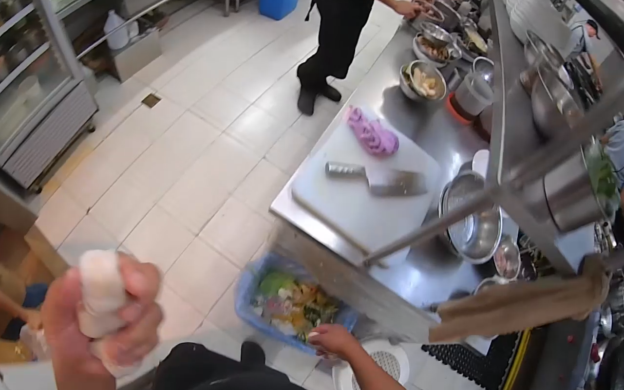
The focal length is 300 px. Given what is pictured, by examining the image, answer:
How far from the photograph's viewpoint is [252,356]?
3.883ft

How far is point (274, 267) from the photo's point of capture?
3.636 feet

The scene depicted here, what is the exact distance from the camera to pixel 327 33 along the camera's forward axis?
144.1 cm

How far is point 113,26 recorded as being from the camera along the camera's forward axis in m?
1.29

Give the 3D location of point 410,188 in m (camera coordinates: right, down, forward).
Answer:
(0.286, -0.021, 0.828)

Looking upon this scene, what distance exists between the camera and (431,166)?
0.94 m

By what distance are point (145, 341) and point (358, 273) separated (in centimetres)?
64.9

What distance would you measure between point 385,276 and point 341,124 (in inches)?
17.22

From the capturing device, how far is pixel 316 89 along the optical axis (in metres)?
1.92

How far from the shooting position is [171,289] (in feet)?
4.16

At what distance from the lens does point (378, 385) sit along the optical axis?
446 mm

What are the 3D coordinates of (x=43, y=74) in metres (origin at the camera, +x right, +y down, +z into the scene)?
(-1.319, -0.657, 0.967)

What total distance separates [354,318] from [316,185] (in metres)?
0.60

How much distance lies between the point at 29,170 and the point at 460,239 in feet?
6.37

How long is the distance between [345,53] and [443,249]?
1.15 m

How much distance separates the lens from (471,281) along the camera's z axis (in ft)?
2.51

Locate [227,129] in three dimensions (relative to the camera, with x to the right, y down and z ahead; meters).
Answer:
(-0.505, -0.406, 1.746)

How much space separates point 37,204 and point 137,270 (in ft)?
5.72
